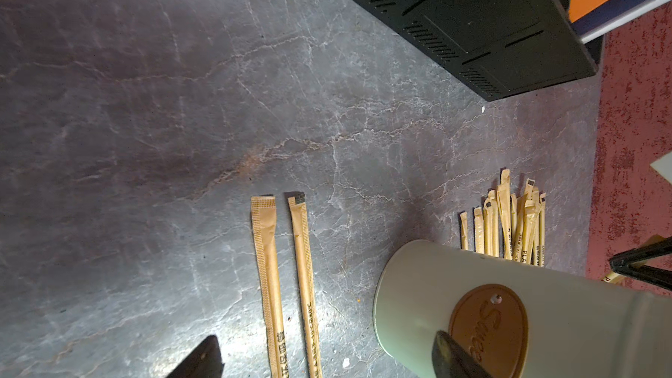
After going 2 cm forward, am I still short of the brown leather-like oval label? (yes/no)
yes
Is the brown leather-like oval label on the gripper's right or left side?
right
